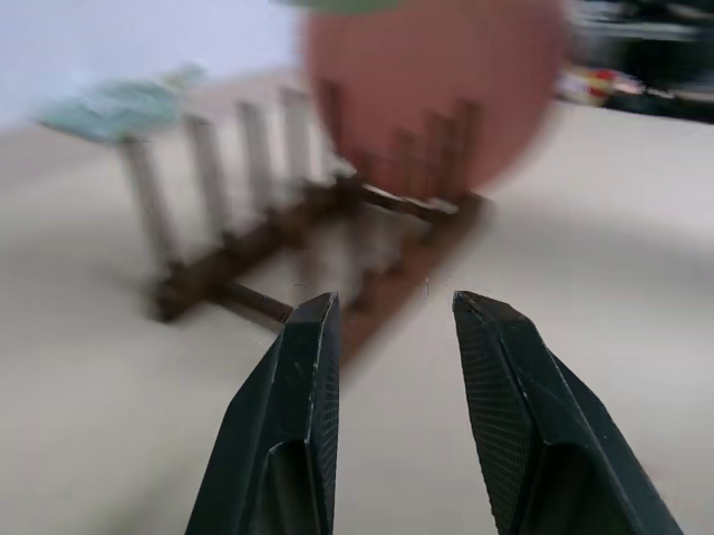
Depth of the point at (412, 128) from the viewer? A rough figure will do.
~29 cm
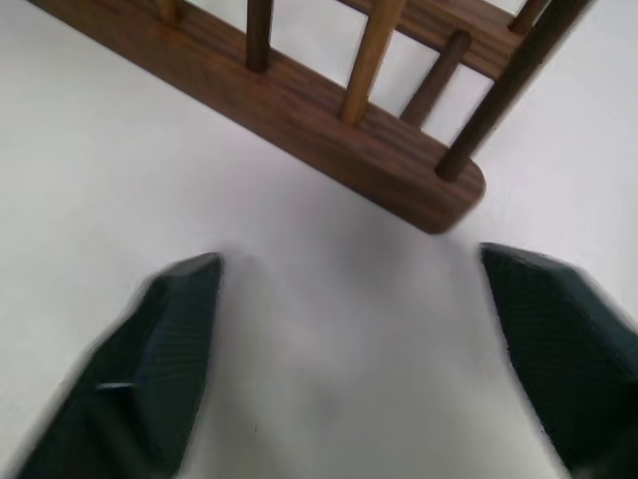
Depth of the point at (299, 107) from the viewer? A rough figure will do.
~12 cm
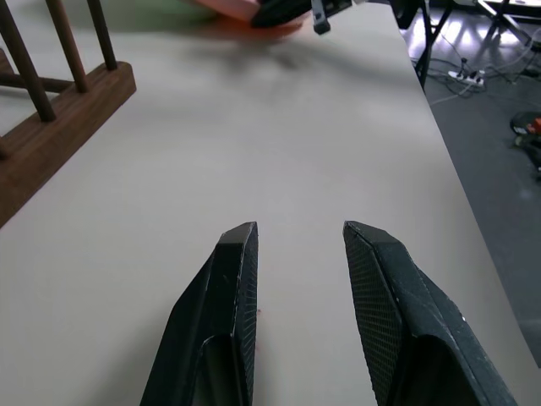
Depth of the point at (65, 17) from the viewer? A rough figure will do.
~19 cm
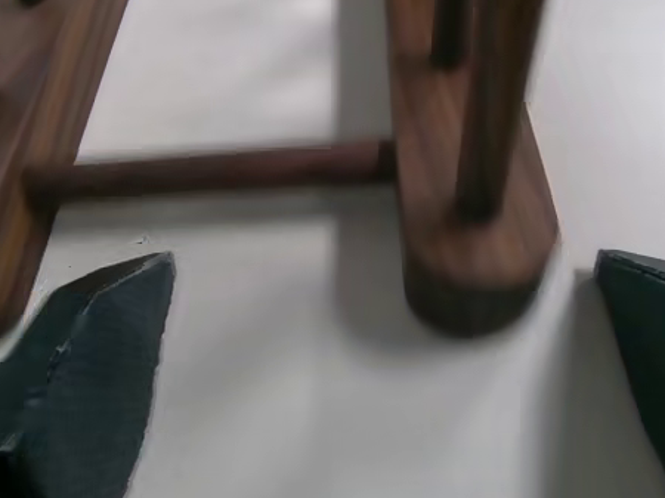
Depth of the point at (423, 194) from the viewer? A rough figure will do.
~10 cm
